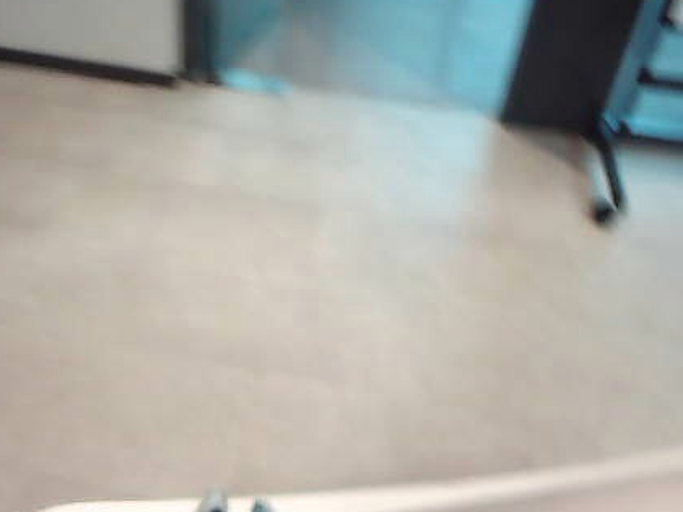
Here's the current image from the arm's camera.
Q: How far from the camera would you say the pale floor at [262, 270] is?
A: 67 inches
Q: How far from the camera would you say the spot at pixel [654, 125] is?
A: 94 inches
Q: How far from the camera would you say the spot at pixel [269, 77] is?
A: 103 inches
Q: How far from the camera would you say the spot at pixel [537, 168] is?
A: 87 inches
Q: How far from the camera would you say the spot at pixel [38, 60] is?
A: 99 inches
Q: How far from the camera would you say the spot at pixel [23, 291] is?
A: 62 inches
